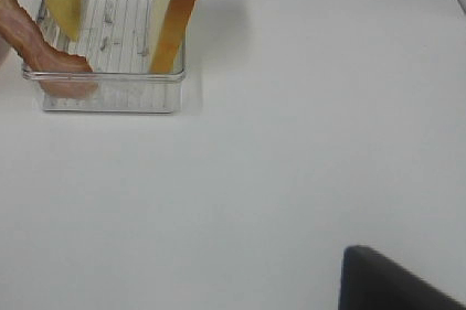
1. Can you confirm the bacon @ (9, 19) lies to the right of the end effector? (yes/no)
No.
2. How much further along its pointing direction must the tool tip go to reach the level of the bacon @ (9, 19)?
I'd say 13.4in.
